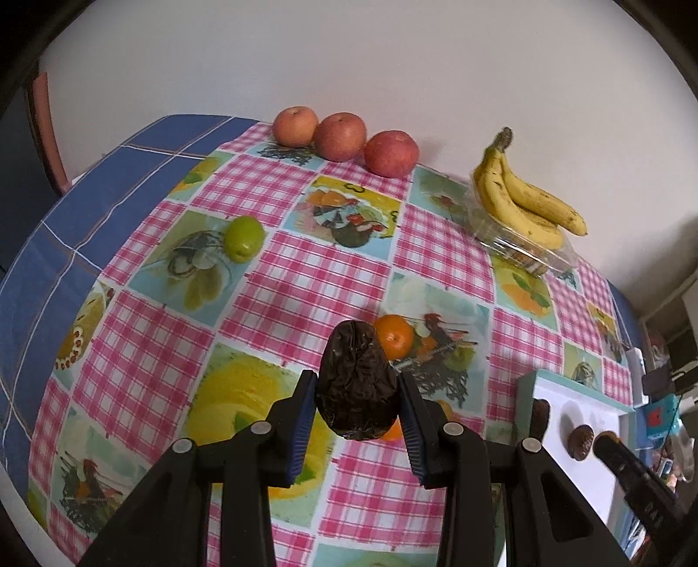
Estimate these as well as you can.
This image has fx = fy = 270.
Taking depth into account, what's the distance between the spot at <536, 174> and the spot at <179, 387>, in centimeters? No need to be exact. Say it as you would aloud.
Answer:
Fifty-seven centimetres.
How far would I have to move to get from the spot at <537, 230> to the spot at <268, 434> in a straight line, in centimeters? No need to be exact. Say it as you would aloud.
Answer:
Thirty-six centimetres.
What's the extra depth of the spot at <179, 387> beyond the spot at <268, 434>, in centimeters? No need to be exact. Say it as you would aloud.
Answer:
Ten centimetres.
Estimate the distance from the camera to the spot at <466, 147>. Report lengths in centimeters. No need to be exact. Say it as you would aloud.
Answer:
Thirty-six centimetres.
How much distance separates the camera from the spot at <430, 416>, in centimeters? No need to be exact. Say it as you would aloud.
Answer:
Eight centimetres.
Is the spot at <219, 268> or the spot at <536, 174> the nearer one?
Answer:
The spot at <219, 268>.
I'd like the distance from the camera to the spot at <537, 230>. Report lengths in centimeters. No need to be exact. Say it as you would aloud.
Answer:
Twenty-eight centimetres.
